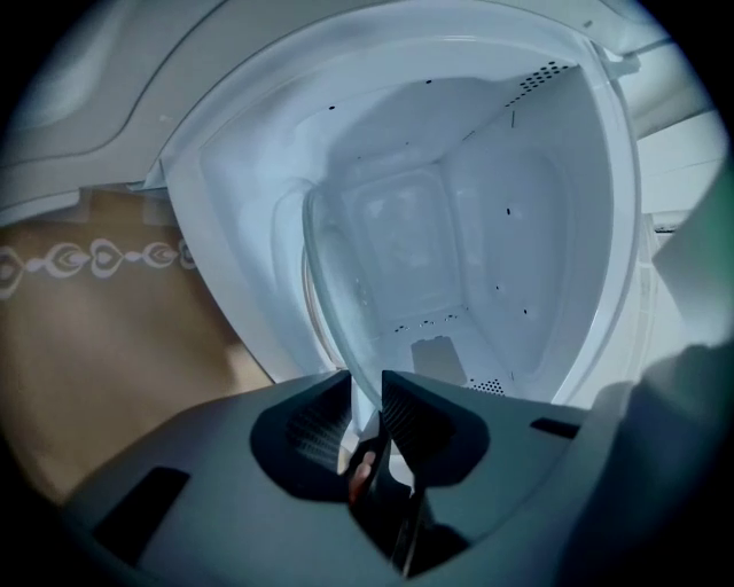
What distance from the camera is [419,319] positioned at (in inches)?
13.51

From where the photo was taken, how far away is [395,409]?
0.277 feet

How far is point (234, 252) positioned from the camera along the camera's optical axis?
65 mm

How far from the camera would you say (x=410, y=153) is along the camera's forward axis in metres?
0.199

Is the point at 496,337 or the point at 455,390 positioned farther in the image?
the point at 496,337

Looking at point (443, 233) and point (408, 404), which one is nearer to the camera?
point (408, 404)

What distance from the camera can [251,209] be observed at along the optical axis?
0.077 m

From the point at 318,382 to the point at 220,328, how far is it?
0.231ft

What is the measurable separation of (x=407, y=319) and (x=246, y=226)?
32.8 cm

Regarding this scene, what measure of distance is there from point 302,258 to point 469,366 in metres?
0.255

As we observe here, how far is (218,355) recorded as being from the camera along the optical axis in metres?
0.081

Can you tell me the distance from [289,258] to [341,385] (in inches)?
3.46

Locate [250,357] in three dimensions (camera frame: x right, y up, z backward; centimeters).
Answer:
(-8.2, -4.6, -10.3)

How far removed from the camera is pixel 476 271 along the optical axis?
257 millimetres

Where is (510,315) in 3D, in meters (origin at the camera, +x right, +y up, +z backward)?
(0.180, -0.031, -0.183)

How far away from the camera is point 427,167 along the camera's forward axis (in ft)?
0.782

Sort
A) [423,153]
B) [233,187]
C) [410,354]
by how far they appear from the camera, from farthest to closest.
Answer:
[410,354] > [423,153] > [233,187]
